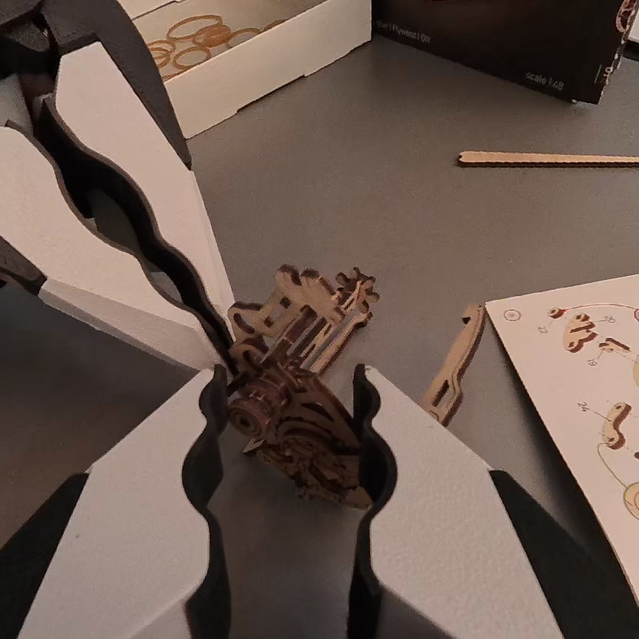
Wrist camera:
Prompt: 300 mm — is the spot at x=424, y=353 closer than that to the camera? Return a boolean.
Response: true

Prompt: For this image, determine the depth of the wooden stick seen at x=573, y=158. Roughly is fine.
Response: Relative to the camera, the wooden stick seen at x=573, y=158 sits at a depth of 266 mm.

Prompt: the spot at x=231, y=336 further than 390 mm from cam
Return a boolean.
Response: false

Prompt: ok so the spot at x=487, y=157 and the spot at x=225, y=72, which one is further away from the camera in this shot
Response: Comparing the spot at x=487, y=157 with the spot at x=225, y=72, the object at greater depth is the spot at x=225, y=72.

Prompt: Find the depth of the spot at x=357, y=58. Roughly is fine.
Response: By my estimate, the spot at x=357, y=58 is 363 mm from the camera.

Prompt: Which is closer to the camera if you compare the spot at x=514, y=289 and the spot at x=508, y=37?
Response: Measured from the camera, the closer of the spot at x=514, y=289 and the spot at x=508, y=37 is the spot at x=514, y=289.

Prompt: Determine the distance from the wooden stick seen at x=573, y=158 to the spot at x=487, y=157. Roughly is fine.
Response: The wooden stick seen at x=573, y=158 and the spot at x=487, y=157 are 40 mm apart.

